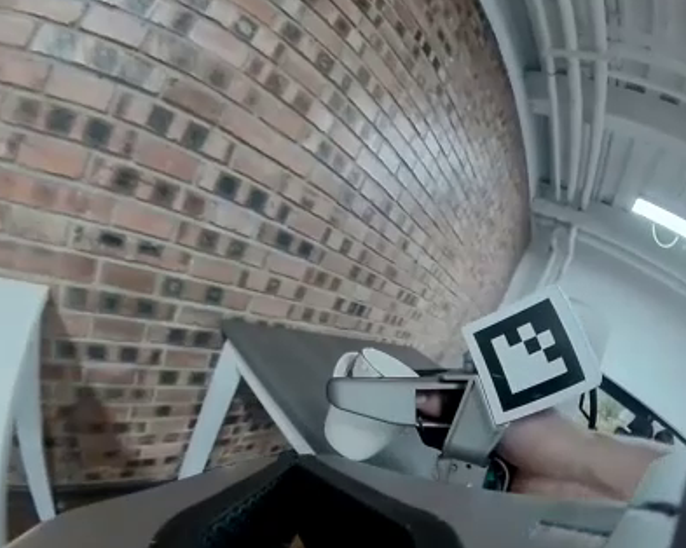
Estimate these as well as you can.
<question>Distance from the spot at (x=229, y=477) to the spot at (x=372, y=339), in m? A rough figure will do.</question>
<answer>1.11 meters</answer>
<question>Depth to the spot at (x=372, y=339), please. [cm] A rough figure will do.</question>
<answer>115 centimeters</answer>
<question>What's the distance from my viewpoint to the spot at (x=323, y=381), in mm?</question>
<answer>547 millimeters</answer>
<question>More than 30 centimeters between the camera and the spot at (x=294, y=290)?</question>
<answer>yes</answer>
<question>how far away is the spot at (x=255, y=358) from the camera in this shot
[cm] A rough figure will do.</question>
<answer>49 centimeters</answer>
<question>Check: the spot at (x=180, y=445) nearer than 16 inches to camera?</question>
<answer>no</answer>
